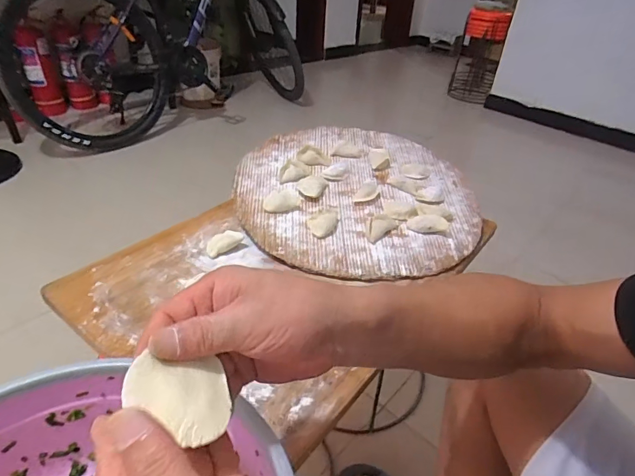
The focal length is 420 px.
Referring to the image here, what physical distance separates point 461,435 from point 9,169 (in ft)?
6.25

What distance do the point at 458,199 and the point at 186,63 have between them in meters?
1.82

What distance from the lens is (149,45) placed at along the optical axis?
200.3cm

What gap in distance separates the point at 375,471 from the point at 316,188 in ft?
1.83

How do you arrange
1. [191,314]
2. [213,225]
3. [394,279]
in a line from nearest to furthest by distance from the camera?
[191,314] < [394,279] < [213,225]

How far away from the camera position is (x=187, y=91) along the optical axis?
2253mm

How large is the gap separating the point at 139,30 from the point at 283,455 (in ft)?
7.01

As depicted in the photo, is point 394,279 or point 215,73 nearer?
point 394,279

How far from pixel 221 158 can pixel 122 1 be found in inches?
30.95

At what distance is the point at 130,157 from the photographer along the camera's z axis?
6.133ft

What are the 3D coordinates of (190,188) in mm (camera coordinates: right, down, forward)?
(-605, -239, 2065)

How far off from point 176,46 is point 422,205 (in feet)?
6.06

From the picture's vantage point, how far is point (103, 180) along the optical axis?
1.85 meters

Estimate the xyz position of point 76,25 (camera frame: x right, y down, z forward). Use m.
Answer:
(-1.163, -1.032, 2.117)

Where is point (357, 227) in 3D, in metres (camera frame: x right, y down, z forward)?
(0.065, -0.016, 0.663)

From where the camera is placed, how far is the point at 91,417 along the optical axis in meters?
0.38

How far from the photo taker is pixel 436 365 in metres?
0.34

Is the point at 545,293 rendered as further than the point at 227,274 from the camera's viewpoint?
Yes

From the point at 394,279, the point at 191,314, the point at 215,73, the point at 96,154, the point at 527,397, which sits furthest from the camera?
the point at 215,73

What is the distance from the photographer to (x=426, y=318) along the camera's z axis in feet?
1.05

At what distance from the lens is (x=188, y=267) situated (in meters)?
0.59

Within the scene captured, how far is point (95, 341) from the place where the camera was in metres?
0.48

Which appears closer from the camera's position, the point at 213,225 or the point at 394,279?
the point at 394,279
